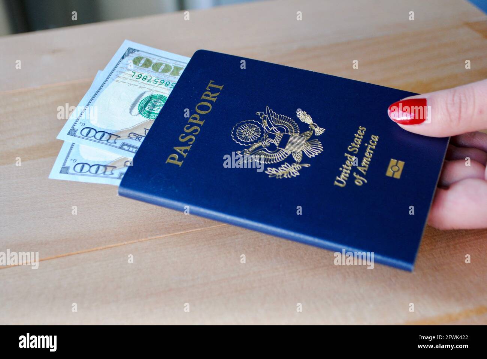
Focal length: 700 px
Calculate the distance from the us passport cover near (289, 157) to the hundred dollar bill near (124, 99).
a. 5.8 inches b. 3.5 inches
b. 3.5 inches

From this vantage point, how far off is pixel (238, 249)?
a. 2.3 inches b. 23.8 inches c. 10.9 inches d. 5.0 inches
c. 10.9 inches

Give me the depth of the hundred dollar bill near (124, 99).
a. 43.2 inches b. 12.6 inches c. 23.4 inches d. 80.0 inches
b. 12.6 inches

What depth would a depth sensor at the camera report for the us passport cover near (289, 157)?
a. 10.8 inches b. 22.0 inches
a. 10.8 inches

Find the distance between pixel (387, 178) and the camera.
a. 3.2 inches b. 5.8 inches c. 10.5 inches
c. 10.5 inches

